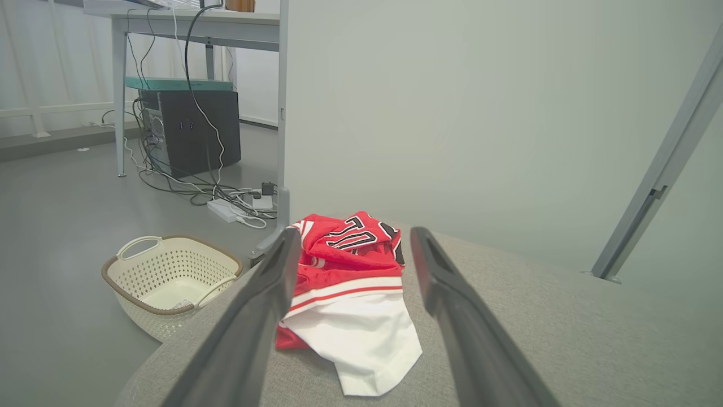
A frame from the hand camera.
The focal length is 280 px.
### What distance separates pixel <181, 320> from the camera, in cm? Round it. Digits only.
59

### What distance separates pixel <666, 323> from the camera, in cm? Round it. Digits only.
37

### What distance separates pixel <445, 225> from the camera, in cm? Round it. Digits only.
84

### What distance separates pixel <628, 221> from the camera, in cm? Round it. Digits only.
67

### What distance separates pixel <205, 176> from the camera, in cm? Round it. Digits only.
174

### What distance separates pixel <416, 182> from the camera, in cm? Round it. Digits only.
83

